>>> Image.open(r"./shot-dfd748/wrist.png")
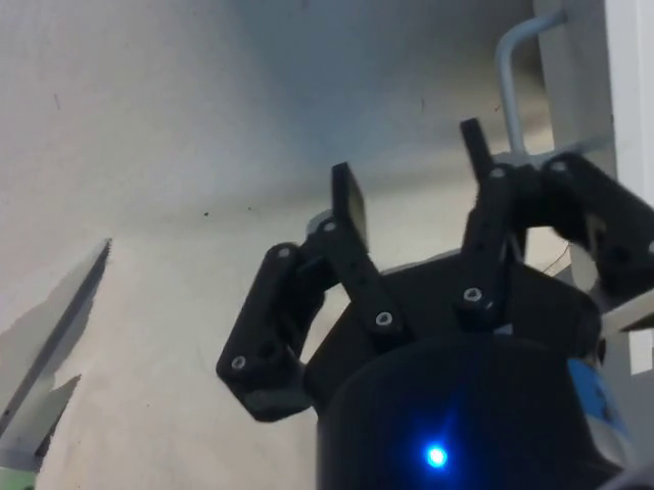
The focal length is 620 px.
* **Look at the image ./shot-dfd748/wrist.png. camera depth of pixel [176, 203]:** 45 cm
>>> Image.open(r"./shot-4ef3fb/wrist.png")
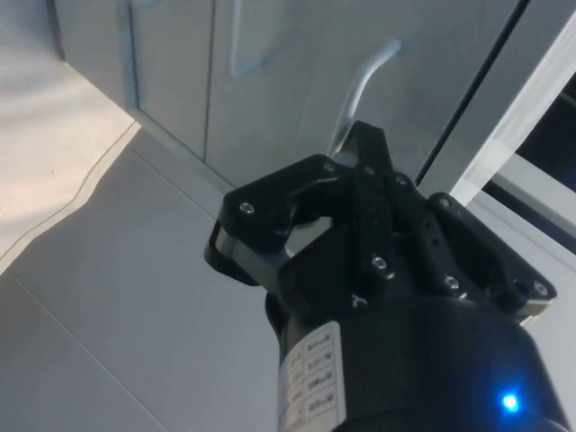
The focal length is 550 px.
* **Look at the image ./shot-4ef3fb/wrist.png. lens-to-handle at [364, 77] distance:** 24 cm
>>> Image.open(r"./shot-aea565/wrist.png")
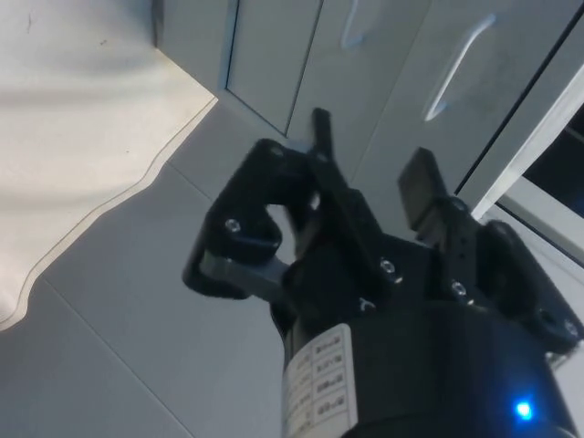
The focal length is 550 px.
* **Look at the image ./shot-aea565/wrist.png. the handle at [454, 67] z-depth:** 34 cm
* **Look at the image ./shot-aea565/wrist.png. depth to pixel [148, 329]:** 124 cm
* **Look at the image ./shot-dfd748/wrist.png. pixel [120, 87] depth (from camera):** 40 cm
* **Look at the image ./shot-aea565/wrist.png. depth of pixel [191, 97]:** 65 cm
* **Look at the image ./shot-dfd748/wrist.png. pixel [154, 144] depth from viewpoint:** 42 cm
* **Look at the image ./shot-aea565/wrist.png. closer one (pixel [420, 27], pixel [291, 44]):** pixel [420, 27]
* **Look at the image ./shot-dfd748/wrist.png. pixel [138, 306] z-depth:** 48 cm
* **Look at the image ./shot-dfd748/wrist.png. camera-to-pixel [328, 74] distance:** 45 cm
